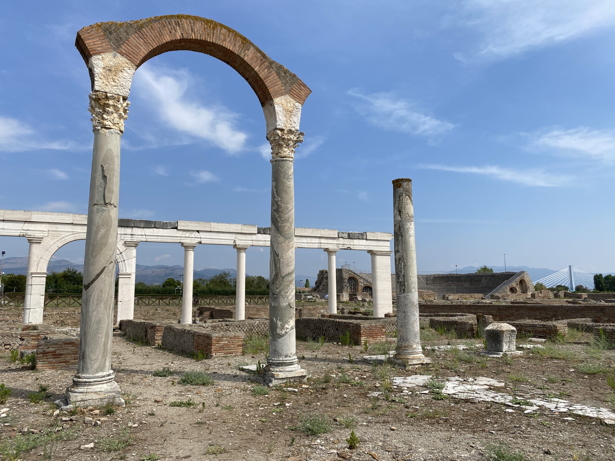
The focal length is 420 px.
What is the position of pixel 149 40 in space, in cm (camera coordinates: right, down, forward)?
(-276, -331, 739)

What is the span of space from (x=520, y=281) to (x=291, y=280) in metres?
49.1

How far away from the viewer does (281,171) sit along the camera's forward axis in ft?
27.8

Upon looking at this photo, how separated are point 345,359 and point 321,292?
41.5 meters

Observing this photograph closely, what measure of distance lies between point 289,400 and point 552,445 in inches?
140

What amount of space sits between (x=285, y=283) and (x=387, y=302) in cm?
1700

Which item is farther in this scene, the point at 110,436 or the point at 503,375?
the point at 503,375

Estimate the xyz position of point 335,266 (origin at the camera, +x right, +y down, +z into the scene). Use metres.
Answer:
(1.50, 1.93, 22.91)

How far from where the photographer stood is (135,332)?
53.2ft

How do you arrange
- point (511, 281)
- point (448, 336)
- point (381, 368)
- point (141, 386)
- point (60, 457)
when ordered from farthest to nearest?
point (511, 281), point (448, 336), point (381, 368), point (141, 386), point (60, 457)

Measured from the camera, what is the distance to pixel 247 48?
8344mm

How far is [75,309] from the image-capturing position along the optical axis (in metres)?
25.2

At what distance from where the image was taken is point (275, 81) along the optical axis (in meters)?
8.61

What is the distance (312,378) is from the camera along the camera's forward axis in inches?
314

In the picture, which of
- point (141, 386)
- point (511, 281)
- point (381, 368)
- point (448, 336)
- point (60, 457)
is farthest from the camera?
point (511, 281)

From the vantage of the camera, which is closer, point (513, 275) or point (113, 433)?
point (113, 433)

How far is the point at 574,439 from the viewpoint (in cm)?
460

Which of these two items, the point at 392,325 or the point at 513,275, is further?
the point at 513,275

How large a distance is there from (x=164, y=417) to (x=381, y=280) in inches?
761

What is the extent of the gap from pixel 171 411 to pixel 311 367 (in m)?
3.86

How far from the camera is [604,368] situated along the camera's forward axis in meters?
8.34

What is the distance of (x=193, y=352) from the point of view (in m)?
11.5

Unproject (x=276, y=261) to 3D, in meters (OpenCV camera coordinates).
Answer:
(-0.61, 0.60, 8.25)
